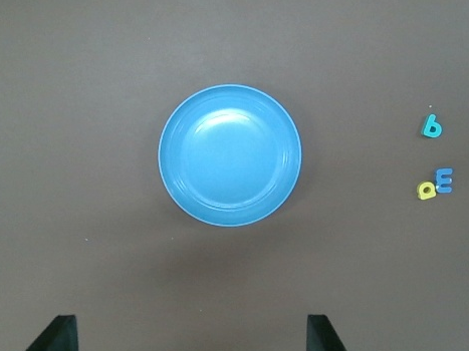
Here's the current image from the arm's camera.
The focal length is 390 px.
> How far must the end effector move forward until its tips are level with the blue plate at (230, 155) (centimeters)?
About 39.9cm.
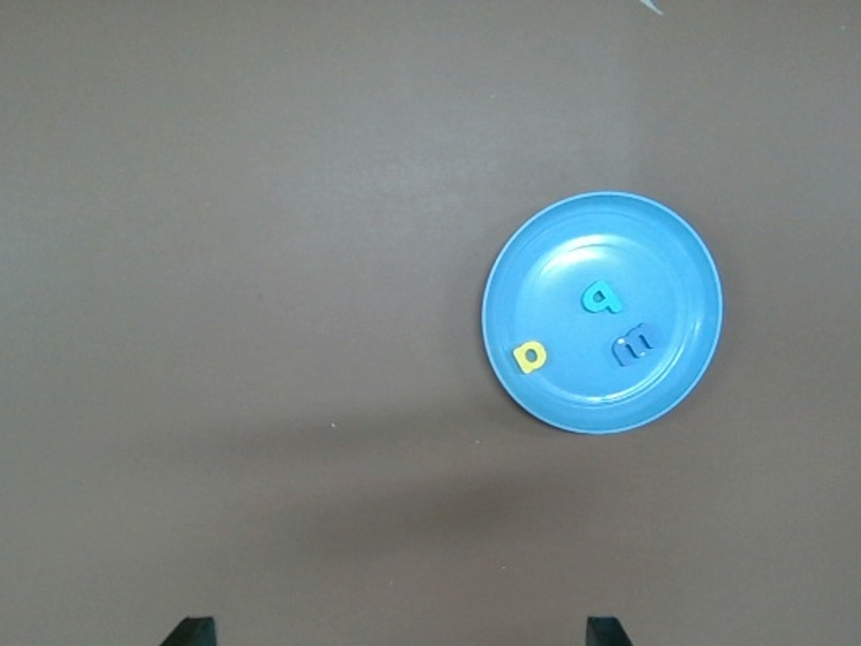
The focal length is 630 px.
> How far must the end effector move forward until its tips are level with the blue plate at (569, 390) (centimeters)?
About 37.8cm.
